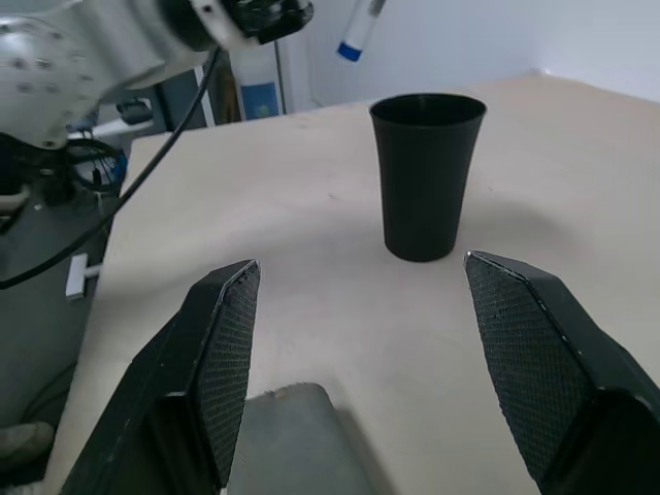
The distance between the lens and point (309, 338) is 26 centimeters.
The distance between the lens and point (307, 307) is 29 centimeters.
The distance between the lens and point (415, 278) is 30 centimeters.
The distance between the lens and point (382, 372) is 24 centimeters.
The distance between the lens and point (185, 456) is 6 centimeters.
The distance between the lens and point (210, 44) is 24 centimeters.
